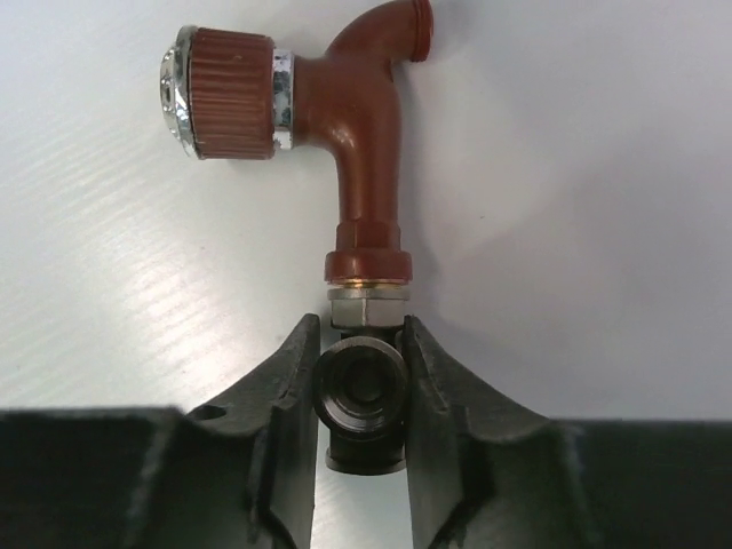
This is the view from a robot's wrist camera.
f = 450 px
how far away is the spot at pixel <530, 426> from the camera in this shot Close to 6.5cm.
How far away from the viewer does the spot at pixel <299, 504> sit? Estimated at 7.7cm.
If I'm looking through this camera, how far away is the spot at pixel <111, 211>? That's 16.3cm.
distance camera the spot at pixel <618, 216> About 15.7cm from the camera.
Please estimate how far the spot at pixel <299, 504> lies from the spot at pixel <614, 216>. My estimate is 14.1cm.
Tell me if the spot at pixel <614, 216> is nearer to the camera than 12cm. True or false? False
